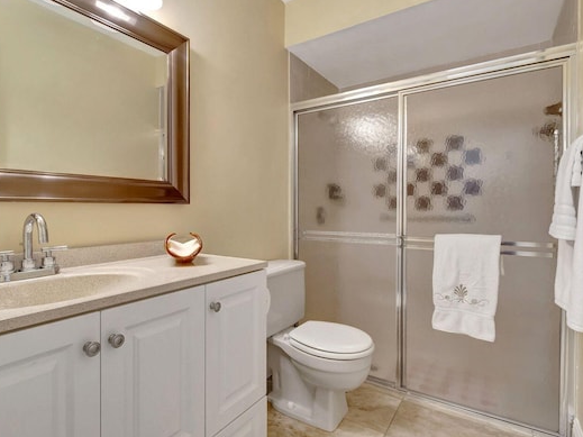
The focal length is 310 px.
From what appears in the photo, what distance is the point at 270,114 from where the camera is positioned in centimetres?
210

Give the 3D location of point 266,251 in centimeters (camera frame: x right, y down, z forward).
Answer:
(-16, 21, 209)

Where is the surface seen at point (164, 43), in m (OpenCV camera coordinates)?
(-0.58, -0.80, 1.40)

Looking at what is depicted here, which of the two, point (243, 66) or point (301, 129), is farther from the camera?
point (301, 129)

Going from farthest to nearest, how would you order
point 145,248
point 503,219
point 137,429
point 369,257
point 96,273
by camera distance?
point 369,257, point 503,219, point 145,248, point 96,273, point 137,429

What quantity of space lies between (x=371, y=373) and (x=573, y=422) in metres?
0.98

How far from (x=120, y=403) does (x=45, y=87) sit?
3.45 feet

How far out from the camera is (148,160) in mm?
1379

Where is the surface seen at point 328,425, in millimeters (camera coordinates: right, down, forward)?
(188, 1045, 1619)

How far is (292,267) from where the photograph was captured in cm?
189

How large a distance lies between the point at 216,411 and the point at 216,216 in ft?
3.06

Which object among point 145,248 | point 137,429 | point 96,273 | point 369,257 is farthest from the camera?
point 369,257

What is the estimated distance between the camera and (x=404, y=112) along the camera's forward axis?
1883 mm

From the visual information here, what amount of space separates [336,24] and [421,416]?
2.39 meters

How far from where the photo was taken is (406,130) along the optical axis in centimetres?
188

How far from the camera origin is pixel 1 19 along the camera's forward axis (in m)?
0.97

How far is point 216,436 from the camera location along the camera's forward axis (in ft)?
3.51

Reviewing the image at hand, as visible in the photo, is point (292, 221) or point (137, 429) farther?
point (292, 221)

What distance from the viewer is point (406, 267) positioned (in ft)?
6.26

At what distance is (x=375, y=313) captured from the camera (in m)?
2.03

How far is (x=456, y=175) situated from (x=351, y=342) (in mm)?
1065

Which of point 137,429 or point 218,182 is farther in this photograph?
point 218,182

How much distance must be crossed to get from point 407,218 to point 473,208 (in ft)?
1.14
